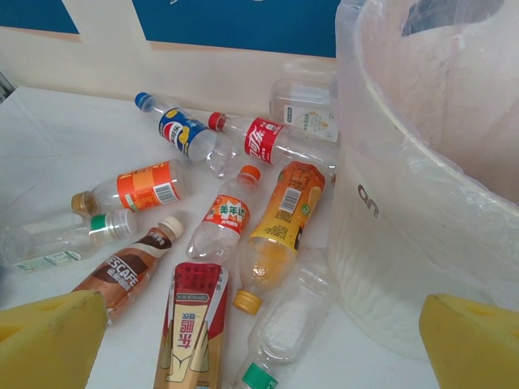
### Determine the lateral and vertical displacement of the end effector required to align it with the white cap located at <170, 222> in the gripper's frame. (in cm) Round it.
The sideways and vertical offset from the gripper's axis to the white cap located at <170, 222> is 12 centimetres left and 15 centimetres down.

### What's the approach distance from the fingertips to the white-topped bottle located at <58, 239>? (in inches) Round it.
The white-topped bottle located at <58, 239>: 10 inches.

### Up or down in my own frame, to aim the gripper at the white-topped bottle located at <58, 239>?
In the end effector's frame, the vertical direction toward the white-topped bottle located at <58, 239> is down.

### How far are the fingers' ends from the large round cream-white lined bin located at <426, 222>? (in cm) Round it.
9 centimetres, roughly.

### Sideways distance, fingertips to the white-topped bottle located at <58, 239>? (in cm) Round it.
Roughly 26 centimetres left for the white-topped bottle located at <58, 239>.

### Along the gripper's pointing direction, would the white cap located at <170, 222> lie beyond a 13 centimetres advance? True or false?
true

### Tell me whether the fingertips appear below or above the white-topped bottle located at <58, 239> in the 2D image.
In the 2D image, the fingertips are below the white-topped bottle located at <58, 239>.

